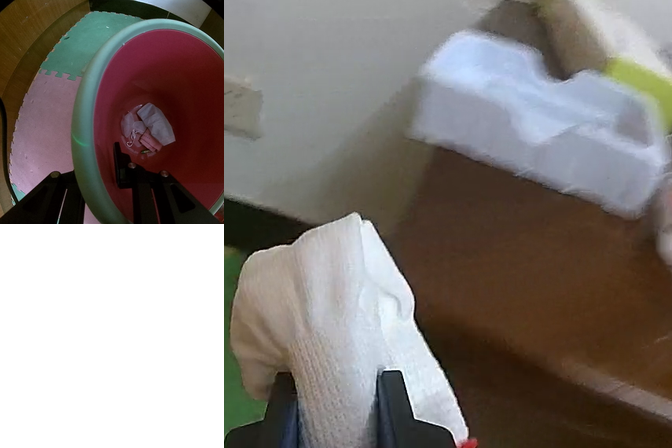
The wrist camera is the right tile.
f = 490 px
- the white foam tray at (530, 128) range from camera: 7.9 inches.
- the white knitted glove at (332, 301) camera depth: 4.9 inches.
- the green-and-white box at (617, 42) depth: 10.4 inches.
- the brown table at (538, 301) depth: 6.4 inches.
